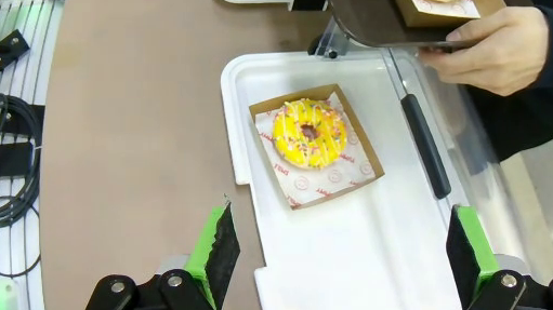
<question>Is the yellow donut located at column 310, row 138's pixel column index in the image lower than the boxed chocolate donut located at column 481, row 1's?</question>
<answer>Yes.</answer>
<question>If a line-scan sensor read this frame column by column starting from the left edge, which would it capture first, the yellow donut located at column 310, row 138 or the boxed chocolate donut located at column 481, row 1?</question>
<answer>The yellow donut.</answer>
